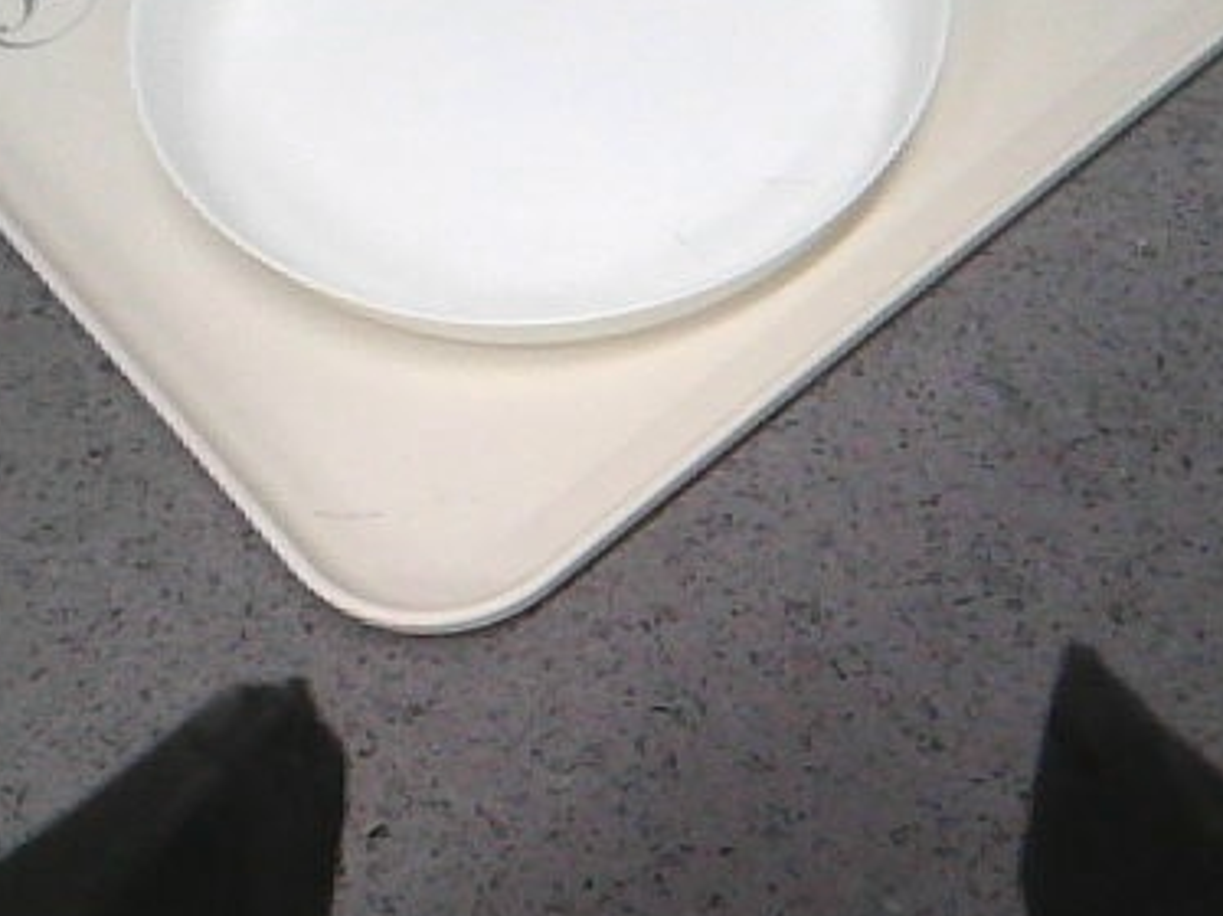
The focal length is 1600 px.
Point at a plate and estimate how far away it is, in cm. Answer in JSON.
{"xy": [537, 31], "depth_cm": 37.9}
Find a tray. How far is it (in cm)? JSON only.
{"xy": [430, 475], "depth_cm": 32.3}
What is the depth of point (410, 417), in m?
0.330
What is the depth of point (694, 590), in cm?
31.0
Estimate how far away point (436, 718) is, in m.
0.299
